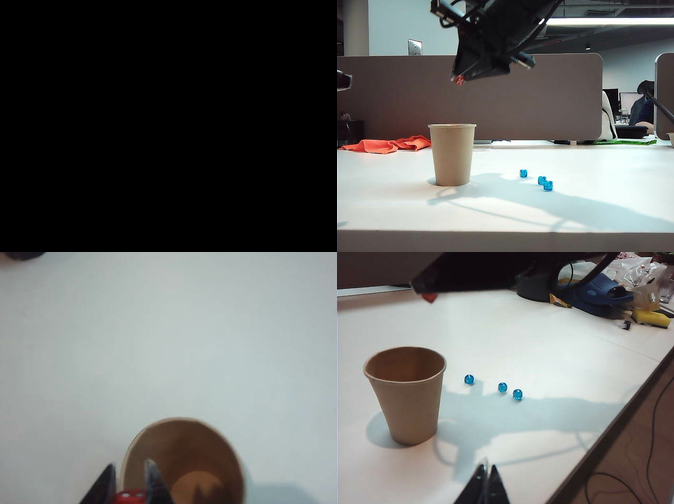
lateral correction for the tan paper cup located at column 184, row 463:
Right.
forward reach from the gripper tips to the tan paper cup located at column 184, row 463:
95 mm.
